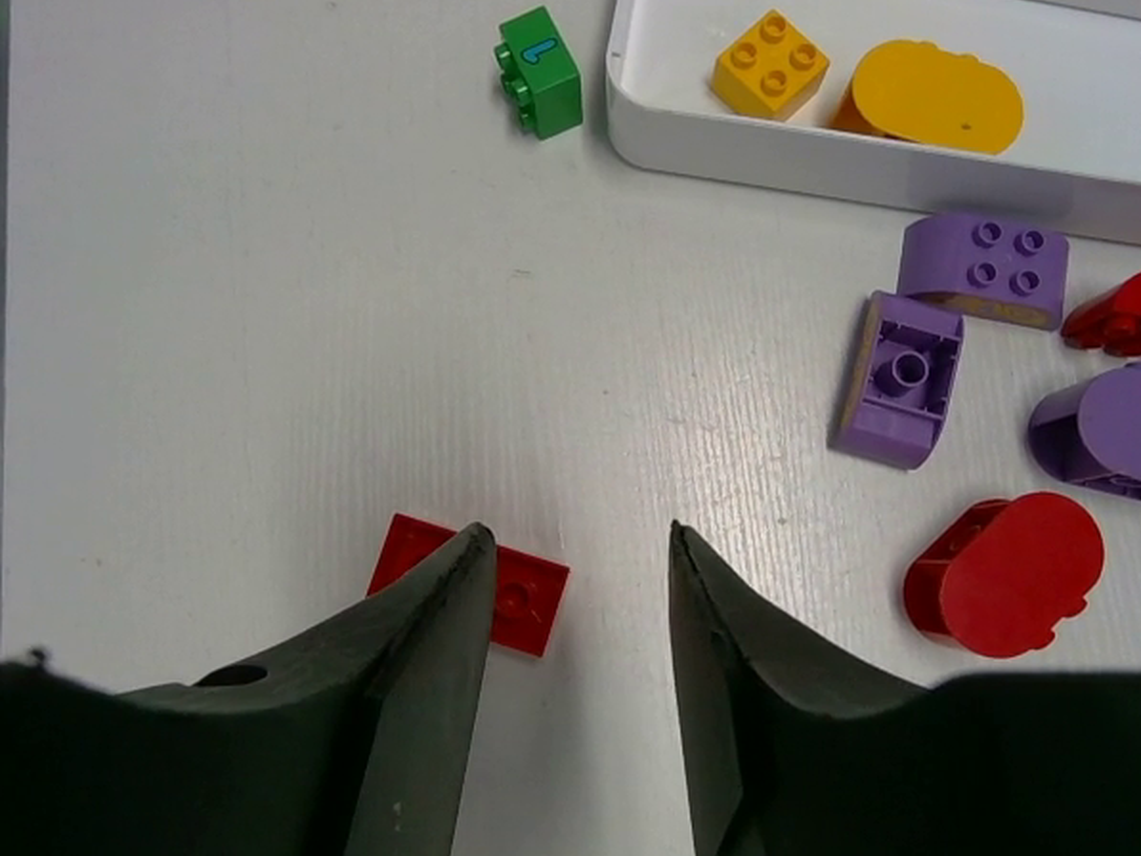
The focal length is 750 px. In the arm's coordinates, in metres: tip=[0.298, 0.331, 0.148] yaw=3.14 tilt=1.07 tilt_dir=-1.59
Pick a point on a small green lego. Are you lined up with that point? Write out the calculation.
Small green lego: pixel (541, 81)
Where the gripper would land, going straight down: (583, 569)
Gap right in the image ≈ -0.017 m
Gap up in the image ≈ 0.175 m
Image right, in the arm's axes = (cos(yaw), sin(yaw)) = (cos(3.14), sin(3.14)) = (-1.000, 0.002)
Image up, in the arm's axes = (-sin(yaw), cos(yaw)) = (-0.002, -1.000)
Move = gap right * image right + gap up * image up = -0.017 * (-1.000, 0.002) + 0.175 * (-0.002, -1.000) = (0.017, -0.175) m
Goal = tip + move = (0.298, 0.331) + (0.017, -0.175) = (0.315, 0.156) m
Length of the move = sqrt(0.017^2 + (-0.175)^2) = 0.176 m
Lined up (within 0.02 m)? 0.176 >= 0.02, so no
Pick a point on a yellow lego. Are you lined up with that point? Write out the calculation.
Yellow lego: pixel (771, 71)
Where the gripper would land, going straight down: (583, 569)
Gap right in the image ≈ 0.069 m
Gap up in the image ≈ 0.184 m
Image right, in the arm's axes = (cos(yaw), sin(yaw)) = (cos(3.14), sin(3.14)) = (-1.000, 0.002)
Image up, in the arm's axes = (-sin(yaw), cos(yaw)) = (-0.002, -1.000)
Move = gap right * image right + gap up * image up = 0.069 * (-1.000, 0.002) + 0.184 * (-0.002, -1.000) = (-0.069, -0.184) m
Goal = tip + move = (0.298, 0.331) + (-0.069, -0.184) = (0.229, 0.147) m
Length of the move = sqrt((-0.069)^2 + (-0.184)^2) = 0.197 m
Lined up (within 0.02 m)? 0.197 >= 0.02, so no
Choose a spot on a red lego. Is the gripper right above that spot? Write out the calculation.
Red lego: pixel (1013, 568)
Where the gripper would land, going straight down: (583, 569)
Gap right in the image ≈ 0.144 m
Gap up in the image ≈ -0.001 m
Image right, in the arm's axes = (cos(yaw), sin(yaw)) = (cos(3.14), sin(3.14)) = (-1.000, 0.002)
Image up, in the arm's axes = (-sin(yaw), cos(yaw)) = (-0.002, -1.000)
Move = gap right * image right + gap up * image up = 0.144 * (-1.000, 0.002) + (-0.001) * (-0.002, -1.000) = (-0.144, 0.001) m
Goal = tip + move = (0.298, 0.331) + (-0.144, 0.001) = (0.154, 0.332) m
Length of the move = sqrt((-0.144)^2 + 0.001^2) = 0.144 m
Lined up (within 0.02 m)? 0.144 >= 0.02, so no
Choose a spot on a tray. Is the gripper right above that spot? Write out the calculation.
Tray: pixel (1115, 153)
Where the gripper would land, going straight down: (583, 569)
Gap right in the image ≈ 0.215 m
Gap up in the image ≈ 0.167 m
Image right, in the arm's axes = (cos(yaw), sin(yaw)) = (cos(3.14), sin(3.14)) = (-1.000, 0.002)
Image up, in the arm's axes = (-sin(yaw), cos(yaw)) = (-0.002, -1.000)
Move = gap right * image right + gap up * image up = 0.215 * (-1.000, 0.002) + 0.167 * (-0.002, -1.000) = (-0.215, -0.167) m
Goal = tip + move = (0.298, 0.331) + (-0.215, -0.167) = (0.083, 0.164) m
Length of the move = sqrt((-0.215)^2 + (-0.167)^2) = 0.272 m
Lined up (within 0.02 m)? 0.272 >= 0.02, so no
